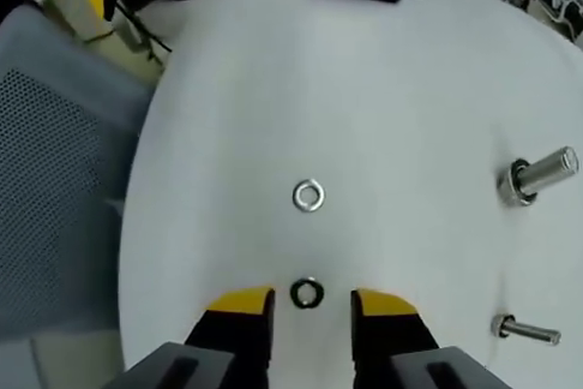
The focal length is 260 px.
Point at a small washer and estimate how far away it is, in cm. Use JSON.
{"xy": [301, 301], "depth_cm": 13.2}
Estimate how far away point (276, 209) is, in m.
0.148
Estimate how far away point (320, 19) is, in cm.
19.6
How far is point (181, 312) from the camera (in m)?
0.131
